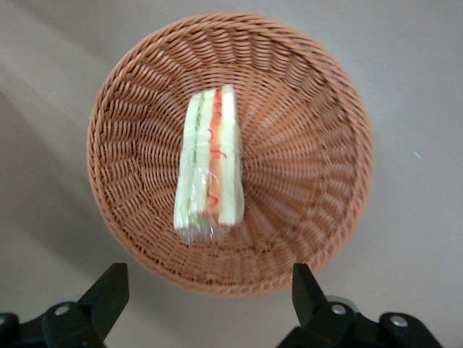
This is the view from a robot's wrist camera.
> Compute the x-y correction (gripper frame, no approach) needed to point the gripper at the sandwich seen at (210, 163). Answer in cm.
1 cm left, 5 cm up.
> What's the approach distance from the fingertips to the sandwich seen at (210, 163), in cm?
9 cm.
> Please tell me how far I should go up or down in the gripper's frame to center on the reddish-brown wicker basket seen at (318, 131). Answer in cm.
8 cm up.
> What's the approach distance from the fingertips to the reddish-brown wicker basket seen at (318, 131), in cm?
15 cm.
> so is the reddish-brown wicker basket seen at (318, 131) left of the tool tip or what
No.
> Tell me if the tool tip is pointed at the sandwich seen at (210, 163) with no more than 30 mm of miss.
No.
